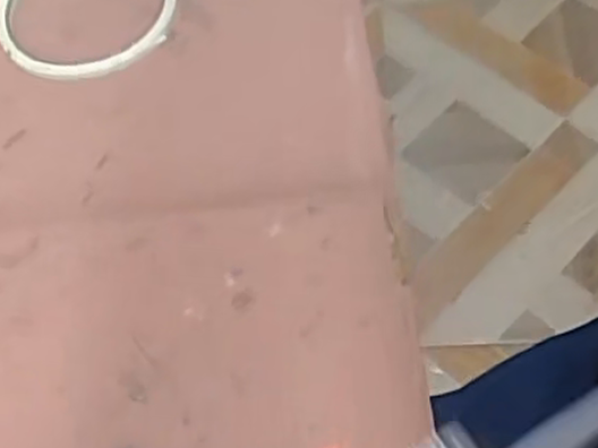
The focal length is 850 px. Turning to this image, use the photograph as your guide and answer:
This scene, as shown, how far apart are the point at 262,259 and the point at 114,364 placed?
6.8cm

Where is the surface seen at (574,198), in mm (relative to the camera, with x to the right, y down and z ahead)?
(381, -33, 1195)

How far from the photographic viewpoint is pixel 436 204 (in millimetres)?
1158

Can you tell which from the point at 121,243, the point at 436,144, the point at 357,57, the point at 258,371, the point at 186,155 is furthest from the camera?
the point at 436,144

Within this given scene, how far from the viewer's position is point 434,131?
1270mm

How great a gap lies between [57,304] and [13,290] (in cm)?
1.9

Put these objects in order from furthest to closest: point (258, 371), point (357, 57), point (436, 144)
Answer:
point (436, 144), point (357, 57), point (258, 371)

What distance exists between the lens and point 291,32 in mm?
424

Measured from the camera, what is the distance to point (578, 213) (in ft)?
3.882

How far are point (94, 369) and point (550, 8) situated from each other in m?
1.280

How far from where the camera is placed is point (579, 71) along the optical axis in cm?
139.2

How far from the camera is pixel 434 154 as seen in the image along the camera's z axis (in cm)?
126.1

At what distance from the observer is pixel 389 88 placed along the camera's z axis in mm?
1341

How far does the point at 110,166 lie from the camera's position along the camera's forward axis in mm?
376

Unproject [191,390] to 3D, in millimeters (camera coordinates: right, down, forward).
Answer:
(-38, 60, 296)

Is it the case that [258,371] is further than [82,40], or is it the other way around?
[82,40]

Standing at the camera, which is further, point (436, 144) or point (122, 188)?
point (436, 144)

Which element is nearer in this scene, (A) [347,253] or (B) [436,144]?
(A) [347,253]

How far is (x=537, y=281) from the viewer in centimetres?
116.1

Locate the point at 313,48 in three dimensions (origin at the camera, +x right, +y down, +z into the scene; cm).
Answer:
(0.6, -8.4, 41.9)

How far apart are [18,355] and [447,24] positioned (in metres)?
1.188

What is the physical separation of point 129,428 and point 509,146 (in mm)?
1050

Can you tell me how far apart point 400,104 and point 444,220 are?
0.859 ft
